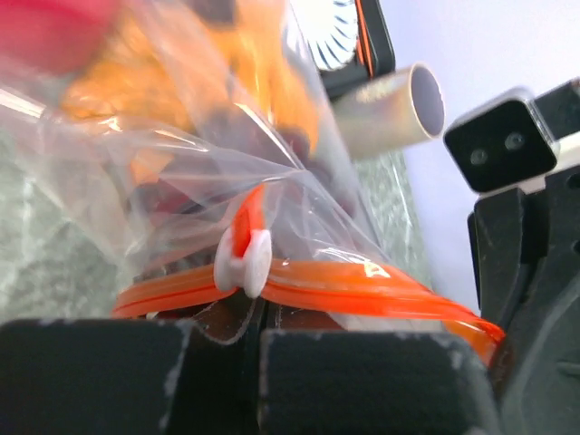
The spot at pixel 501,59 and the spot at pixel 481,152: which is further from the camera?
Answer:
The spot at pixel 501,59.
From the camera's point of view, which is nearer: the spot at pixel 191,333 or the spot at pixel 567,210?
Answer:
The spot at pixel 191,333.
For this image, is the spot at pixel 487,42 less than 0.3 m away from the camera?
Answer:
No.
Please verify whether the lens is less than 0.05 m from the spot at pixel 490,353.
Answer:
No.
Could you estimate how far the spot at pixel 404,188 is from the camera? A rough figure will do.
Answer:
0.57 m.
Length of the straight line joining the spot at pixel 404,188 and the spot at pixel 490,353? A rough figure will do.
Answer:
0.51 m.
